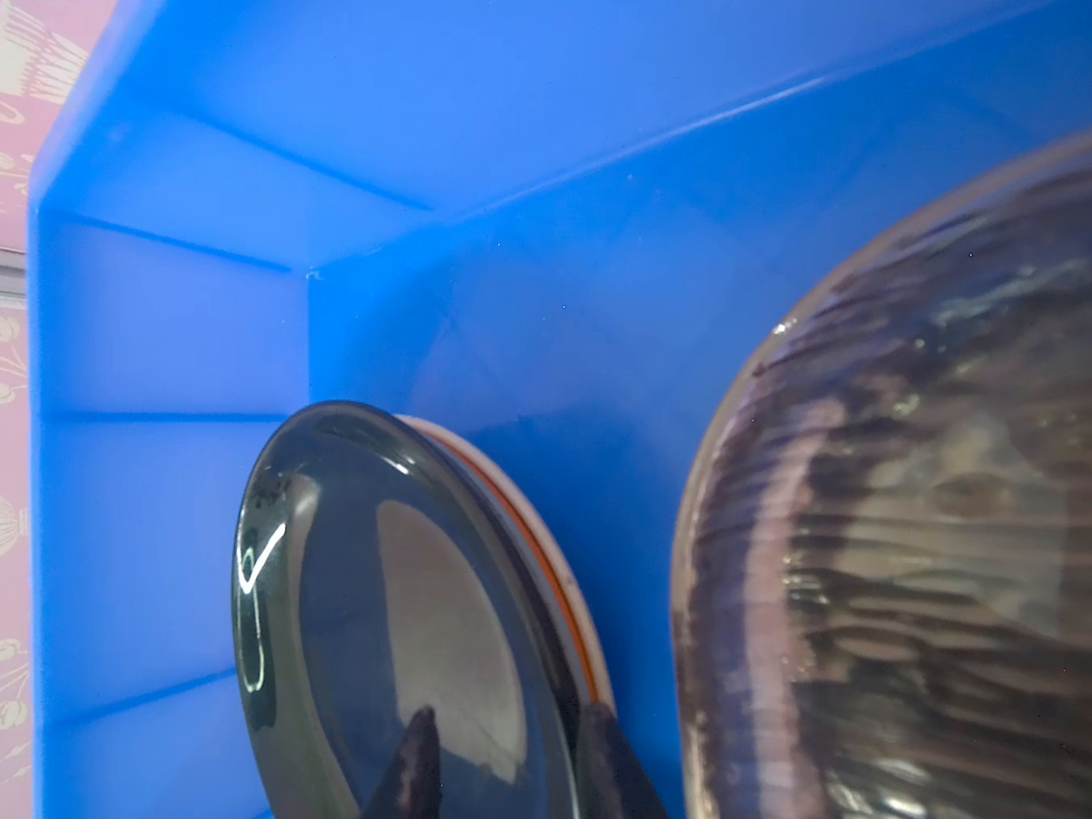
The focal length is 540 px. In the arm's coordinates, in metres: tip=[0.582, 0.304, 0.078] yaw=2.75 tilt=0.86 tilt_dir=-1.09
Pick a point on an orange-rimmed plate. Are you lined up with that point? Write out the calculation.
Orange-rimmed plate: at (552, 559)
Where the gripper would land if it went straight down: (548, 716)
Offset right in the picture: about -0.006 m
Offset up in the picture: about 0.026 m
Picture right, in the arm's axes = (cos(yaw), sin(yaw)) = (cos(2.75), sin(2.75)) = (-0.924, 0.382)
Picture up, in the arm's axes = (-sin(yaw), cos(yaw)) = (-0.382, -0.924)
Move = offset right * picture right + offset up * picture up = -0.006 * (-0.924, 0.382) + 0.026 * (-0.382, -0.924) = (-0.004, -0.026) m
Goal = tip + move = (0.582, 0.304) + (-0.004, -0.026) = (0.578, 0.278) m
Distance to move = sqrt((-0.004)^2 + (-0.026)^2) = 0.026 m
Lined up (within 0.02 m)? 0.026 >= 0.02, so no
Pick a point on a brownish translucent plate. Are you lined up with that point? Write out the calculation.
Brownish translucent plate: at (985, 544)
Where the gripper would land if it went straight down: (548, 716)
Offset right in the picture: about 0.064 m
Offset up in the picture: about 0.034 m
Picture right, in the arm's axes = (cos(yaw), sin(yaw)) = (cos(2.75), sin(2.75)) = (-0.924, 0.382)
Picture up, in the arm's axes = (-sin(yaw), cos(yaw)) = (-0.382, -0.924)
Move = offset right * picture right + offset up * picture up = 0.064 * (-0.924, 0.382) + 0.034 * (-0.382, -0.924) = (-0.072, -0.007) m
Goal = tip + move = (0.582, 0.304) + (-0.072, -0.007) = (0.510, 0.297) m
Distance to move = sqrt((-0.072)^2 + (-0.007)^2) = 0.072 m
Lined up (within 0.02 m)? 0.072 >= 0.02, so no
